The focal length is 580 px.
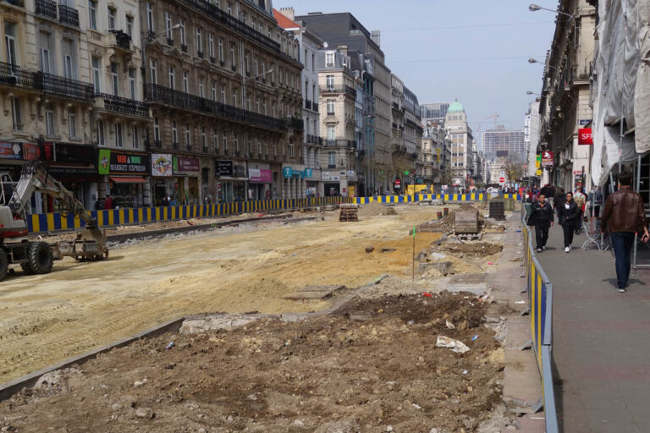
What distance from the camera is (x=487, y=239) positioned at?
22250 millimetres

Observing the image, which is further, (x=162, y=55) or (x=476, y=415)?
(x=162, y=55)

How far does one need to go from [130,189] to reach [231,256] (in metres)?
19.4

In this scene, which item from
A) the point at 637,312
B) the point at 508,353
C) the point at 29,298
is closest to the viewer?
the point at 508,353

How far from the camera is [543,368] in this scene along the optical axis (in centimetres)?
406

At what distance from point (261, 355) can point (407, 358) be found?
185cm

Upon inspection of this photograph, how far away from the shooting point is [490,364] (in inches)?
259

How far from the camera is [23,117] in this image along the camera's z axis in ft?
92.3

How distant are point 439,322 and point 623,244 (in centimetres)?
343

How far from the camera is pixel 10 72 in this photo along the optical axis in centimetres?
2709

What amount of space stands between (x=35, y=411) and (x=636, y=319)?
7.31 metres

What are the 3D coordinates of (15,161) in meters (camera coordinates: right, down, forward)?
(-14.55, -2.61, 27.28)

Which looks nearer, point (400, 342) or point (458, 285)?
point (400, 342)

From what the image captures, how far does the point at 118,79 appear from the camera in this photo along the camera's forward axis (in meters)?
35.1

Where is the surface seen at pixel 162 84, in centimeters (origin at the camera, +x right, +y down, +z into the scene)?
(-1105, -893, 3934)

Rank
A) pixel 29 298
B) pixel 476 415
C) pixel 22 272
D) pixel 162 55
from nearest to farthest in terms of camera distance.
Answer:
1. pixel 476 415
2. pixel 29 298
3. pixel 22 272
4. pixel 162 55

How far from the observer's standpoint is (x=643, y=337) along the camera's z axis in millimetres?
6871

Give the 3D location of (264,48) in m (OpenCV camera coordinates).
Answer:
(-5.73, -15.92, 54.97)

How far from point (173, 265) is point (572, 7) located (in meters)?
35.8

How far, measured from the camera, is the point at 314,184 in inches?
2837

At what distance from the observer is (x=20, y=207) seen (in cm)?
1603

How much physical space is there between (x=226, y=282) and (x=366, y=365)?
25.2ft

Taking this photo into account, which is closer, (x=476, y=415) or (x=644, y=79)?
(x=476, y=415)
